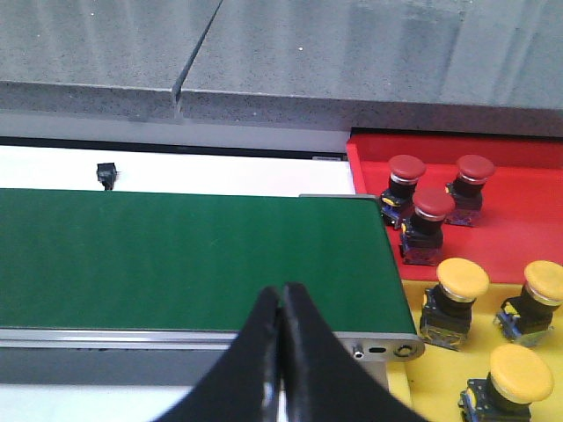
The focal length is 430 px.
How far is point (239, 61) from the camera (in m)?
0.60
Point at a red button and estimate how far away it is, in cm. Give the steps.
Pixel: (407, 167)
Opposite edges: (390, 167), (425, 167)
Span in pixels = 425 - 390 = 35 px
Physical span: about 3.6 cm
Depth = focal length * physical span / span in pixels = 430 * 3.6 / 35 = 44.2 cm
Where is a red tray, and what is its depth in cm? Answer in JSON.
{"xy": [519, 232], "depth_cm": 48.6}
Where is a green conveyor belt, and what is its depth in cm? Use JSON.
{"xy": [92, 259], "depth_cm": 34.1}
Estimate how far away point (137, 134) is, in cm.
58.1
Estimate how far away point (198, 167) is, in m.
0.57
